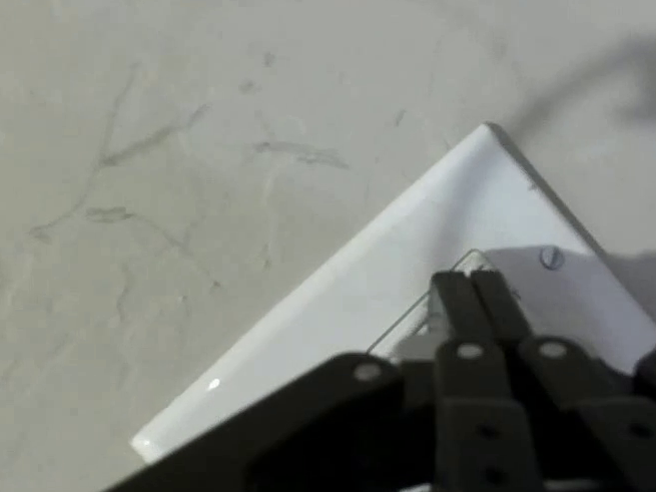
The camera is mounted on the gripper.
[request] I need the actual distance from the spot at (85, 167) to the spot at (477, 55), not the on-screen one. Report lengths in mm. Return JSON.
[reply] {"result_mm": 113}
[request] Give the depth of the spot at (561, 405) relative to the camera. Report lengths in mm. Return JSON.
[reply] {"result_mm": 113}
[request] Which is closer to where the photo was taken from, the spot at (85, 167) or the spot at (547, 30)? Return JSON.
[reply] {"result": "spot at (85, 167)"}
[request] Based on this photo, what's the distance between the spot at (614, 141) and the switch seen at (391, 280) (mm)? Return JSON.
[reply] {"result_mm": 83}
